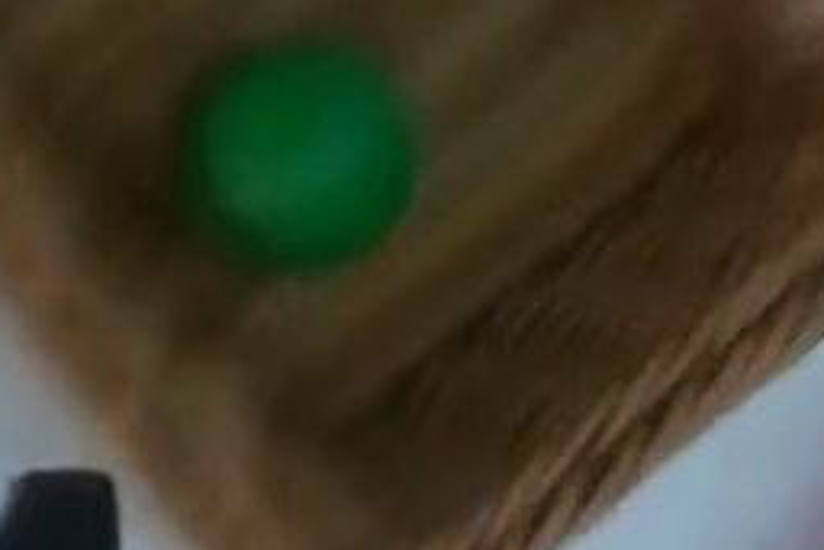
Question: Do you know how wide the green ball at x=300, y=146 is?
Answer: 1.7 in.

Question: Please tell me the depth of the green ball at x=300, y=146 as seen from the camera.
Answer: 13.7 in.

